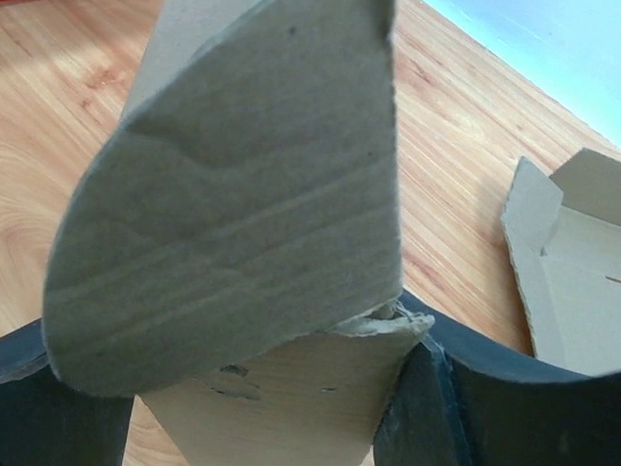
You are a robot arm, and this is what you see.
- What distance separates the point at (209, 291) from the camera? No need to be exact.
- Approximately 8 cm.
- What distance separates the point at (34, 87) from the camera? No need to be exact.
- Approximately 31 cm.
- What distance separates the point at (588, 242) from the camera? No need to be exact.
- Approximately 44 cm.
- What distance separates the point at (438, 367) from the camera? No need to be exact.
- Approximately 8 cm.
